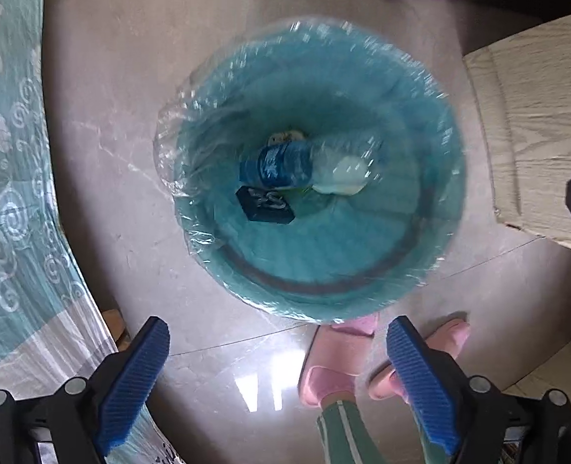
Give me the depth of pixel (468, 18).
Around 44 cm.
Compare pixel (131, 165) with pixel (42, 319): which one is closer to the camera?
That's pixel (42, 319).
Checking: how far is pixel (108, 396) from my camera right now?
It's 6 cm away.
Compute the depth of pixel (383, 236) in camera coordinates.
It's 33 cm away.
